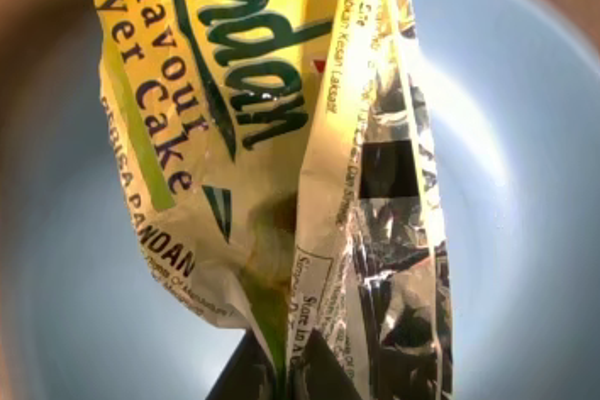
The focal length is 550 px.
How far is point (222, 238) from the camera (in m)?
0.089
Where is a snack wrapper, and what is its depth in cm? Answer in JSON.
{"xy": [263, 95], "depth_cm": 8.6}
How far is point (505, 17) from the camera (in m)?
0.183
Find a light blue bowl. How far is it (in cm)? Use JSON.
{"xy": [553, 197], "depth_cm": 20.4}
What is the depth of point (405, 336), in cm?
9.7
